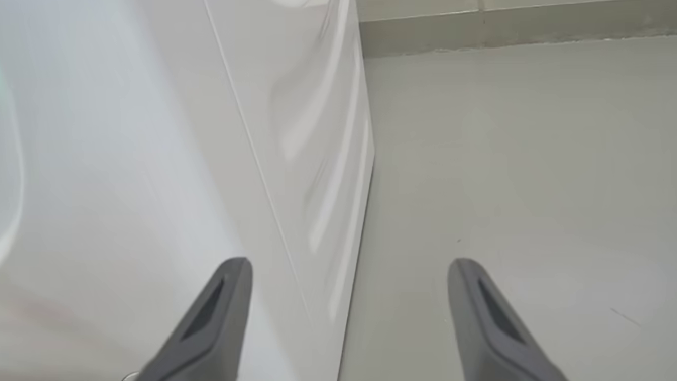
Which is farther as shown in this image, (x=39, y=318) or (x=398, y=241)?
(x=398, y=241)

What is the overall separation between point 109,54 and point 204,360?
0.163 metres

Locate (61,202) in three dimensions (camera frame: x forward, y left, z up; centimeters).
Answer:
(26.1, 14.9, -0.7)

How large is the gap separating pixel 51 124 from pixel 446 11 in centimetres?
89.7

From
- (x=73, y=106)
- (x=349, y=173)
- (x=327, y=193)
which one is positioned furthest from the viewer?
(x=349, y=173)

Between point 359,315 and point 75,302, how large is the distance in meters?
0.321

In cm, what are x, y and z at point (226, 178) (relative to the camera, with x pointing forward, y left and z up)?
(25.8, 5.9, 0.6)

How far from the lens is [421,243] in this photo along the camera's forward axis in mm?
642

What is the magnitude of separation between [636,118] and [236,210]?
0.729m

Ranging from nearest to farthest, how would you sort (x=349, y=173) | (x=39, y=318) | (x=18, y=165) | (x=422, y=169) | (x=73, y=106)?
(x=73, y=106), (x=18, y=165), (x=39, y=318), (x=349, y=173), (x=422, y=169)

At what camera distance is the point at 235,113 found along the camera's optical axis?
271mm

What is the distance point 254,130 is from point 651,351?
45.3 centimetres

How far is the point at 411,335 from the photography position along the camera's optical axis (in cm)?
53.7

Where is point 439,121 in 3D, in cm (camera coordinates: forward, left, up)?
(84.4, -16.7, 11.4)

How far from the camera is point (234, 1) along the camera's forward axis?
0.274 metres

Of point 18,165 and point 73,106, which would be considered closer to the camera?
point 73,106

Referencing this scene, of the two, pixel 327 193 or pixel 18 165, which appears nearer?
pixel 18 165

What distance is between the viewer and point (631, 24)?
3.088 feet

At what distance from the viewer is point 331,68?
0.499 metres

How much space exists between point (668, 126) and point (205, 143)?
75.5 centimetres

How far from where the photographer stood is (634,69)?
34.64 inches

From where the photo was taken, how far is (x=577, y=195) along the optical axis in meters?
0.666

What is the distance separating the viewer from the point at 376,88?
95.2cm
